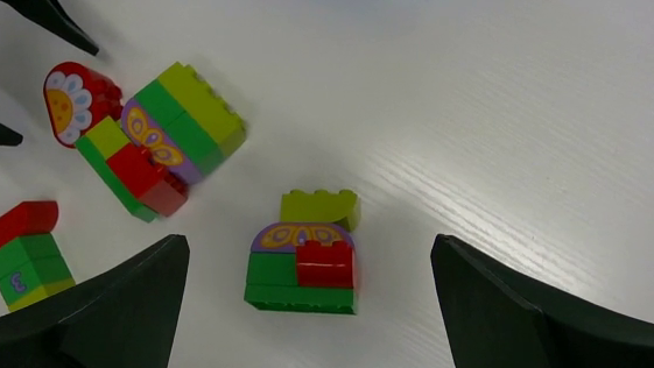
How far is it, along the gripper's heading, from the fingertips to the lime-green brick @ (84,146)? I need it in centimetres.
About 12.6 cm
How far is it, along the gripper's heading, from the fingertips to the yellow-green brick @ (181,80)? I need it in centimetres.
About 16.6 cm
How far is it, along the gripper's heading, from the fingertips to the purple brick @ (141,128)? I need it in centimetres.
About 13.6 cm
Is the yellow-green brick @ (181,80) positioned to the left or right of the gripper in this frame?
Left
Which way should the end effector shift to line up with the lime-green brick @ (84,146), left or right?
Left
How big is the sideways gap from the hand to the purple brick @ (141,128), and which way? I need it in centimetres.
Left: 10.8 cm
